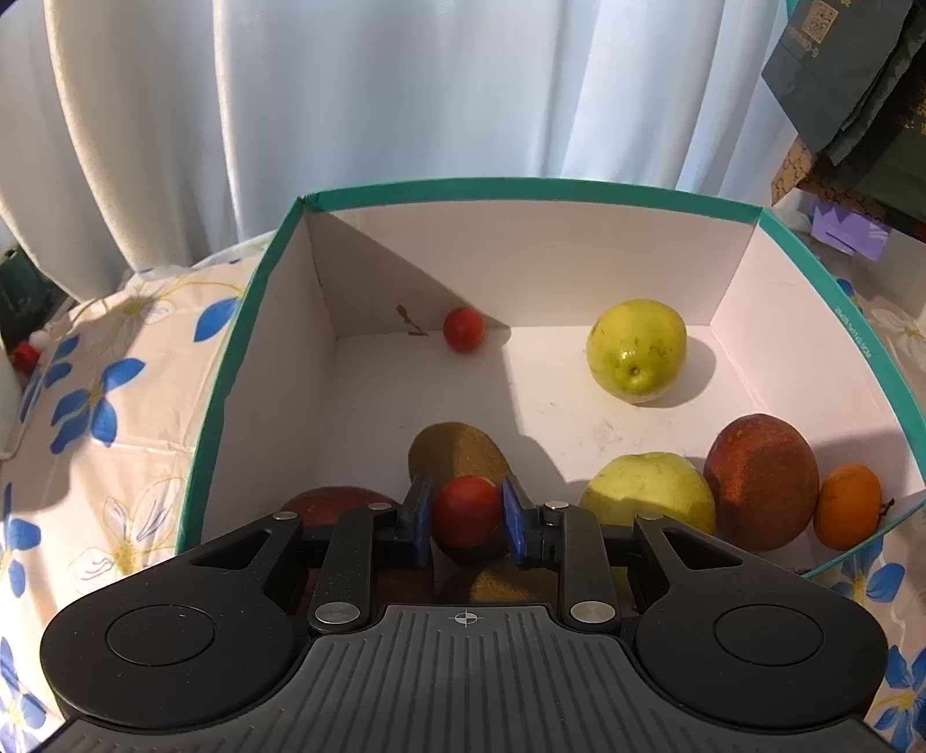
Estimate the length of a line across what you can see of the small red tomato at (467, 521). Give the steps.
Actual size ~ 2.3 cm
Endpoints: (467, 475), (467, 548)
Size in pixels = 548 - 475 = 73 px
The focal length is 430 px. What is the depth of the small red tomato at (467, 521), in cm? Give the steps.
Depth = focal length * actual size / size in pixels = 430 * 2.3 / 73 = 13.5 cm
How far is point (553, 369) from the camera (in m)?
0.264
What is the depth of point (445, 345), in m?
0.275
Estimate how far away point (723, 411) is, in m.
0.245
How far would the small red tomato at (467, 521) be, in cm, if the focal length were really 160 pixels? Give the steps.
Depth = focal length * actual size / size in pixels = 160 * 2.3 / 73 = 5.0 cm
